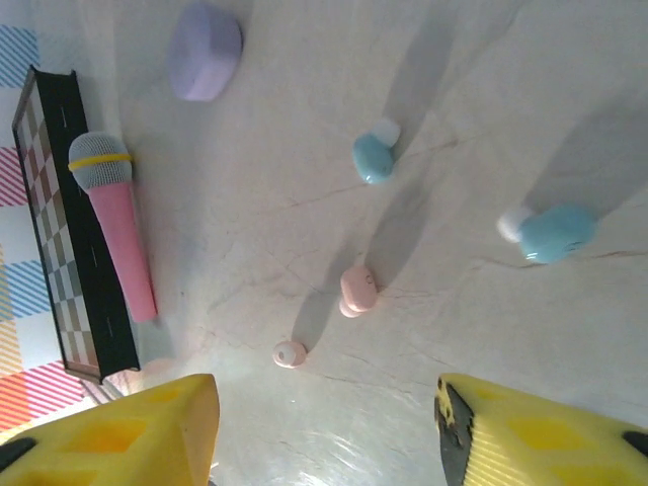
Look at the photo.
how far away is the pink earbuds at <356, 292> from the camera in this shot 18.4 cm
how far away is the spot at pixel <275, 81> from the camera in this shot 21.9 cm
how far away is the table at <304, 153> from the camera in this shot 21.2 cm
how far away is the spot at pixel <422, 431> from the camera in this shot 18.5 cm
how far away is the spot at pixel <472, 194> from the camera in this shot 15.1 cm
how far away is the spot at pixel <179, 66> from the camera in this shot 23.9 cm
